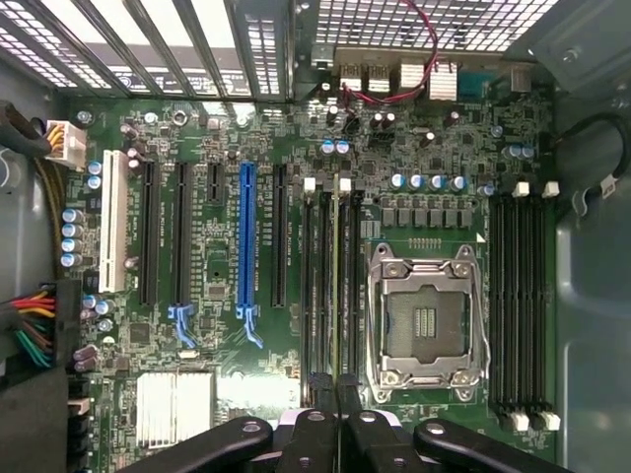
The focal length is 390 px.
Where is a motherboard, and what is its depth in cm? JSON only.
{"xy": [259, 246], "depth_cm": 25.2}
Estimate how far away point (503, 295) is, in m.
0.259
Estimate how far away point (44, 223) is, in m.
0.236
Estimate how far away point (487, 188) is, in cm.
25.7
